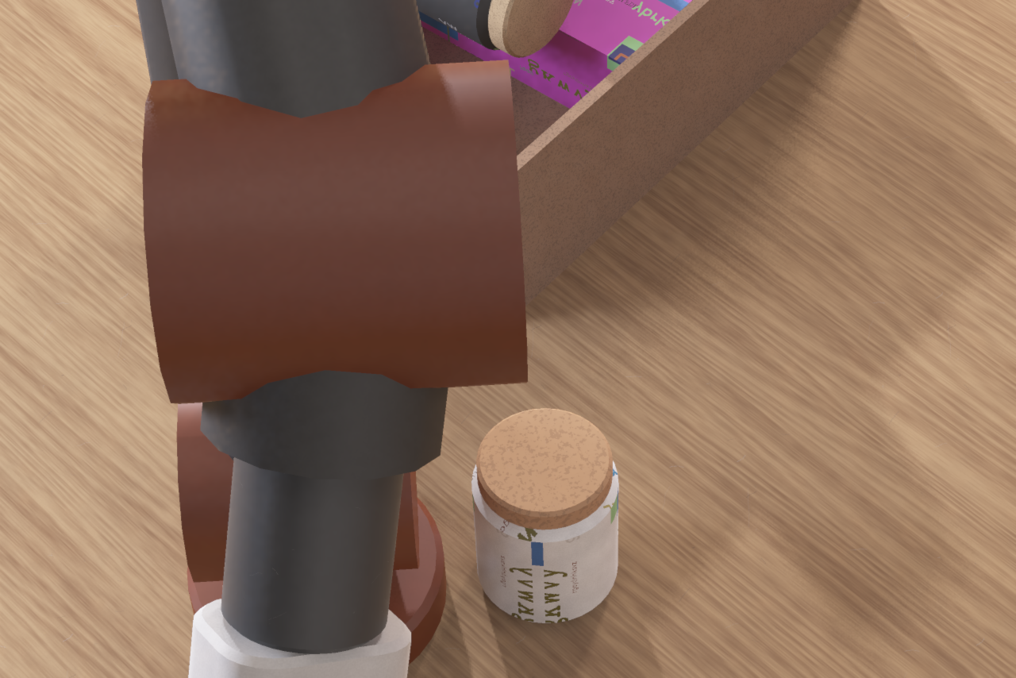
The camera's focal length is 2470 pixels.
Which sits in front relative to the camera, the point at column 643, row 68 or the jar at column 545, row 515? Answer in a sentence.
From the camera's viewpoint, the closer of the point at column 643, row 68 and the jar at column 545, row 515 is the jar at column 545, row 515.

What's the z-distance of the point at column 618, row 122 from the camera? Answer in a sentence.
The image puts the point at column 618, row 122 at a depth of 1.47 meters.

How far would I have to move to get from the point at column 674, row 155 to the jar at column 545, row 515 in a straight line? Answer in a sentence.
distance from the point at column 674, row 155 to the jar at column 545, row 515 is roughly 0.36 meters

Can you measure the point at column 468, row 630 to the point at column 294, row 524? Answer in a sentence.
The straight-line distance between the point at column 468, row 630 and the point at column 294, row 524 is 0.55 meters.

